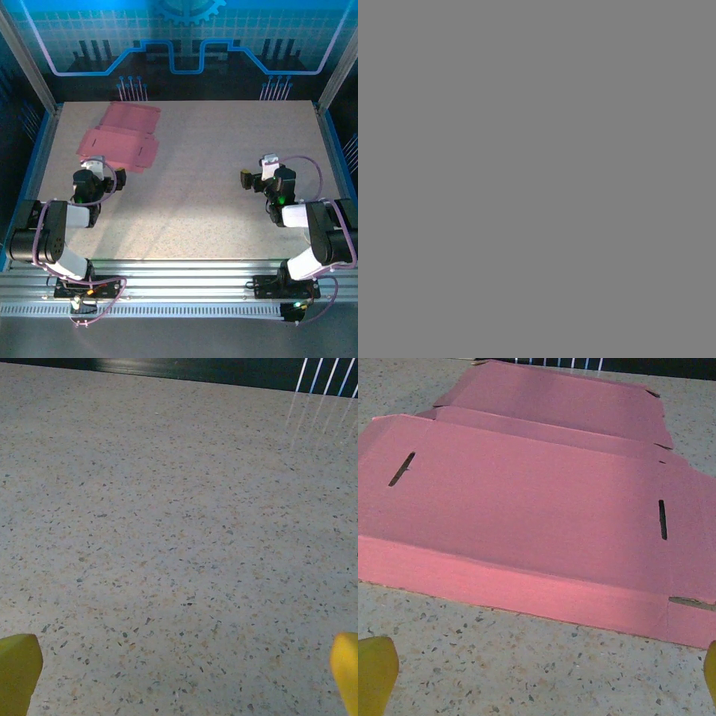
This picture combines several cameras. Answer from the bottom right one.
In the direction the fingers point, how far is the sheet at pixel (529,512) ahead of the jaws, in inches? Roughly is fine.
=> 6 inches
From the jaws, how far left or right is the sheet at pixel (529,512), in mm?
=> 15 millimeters to the left
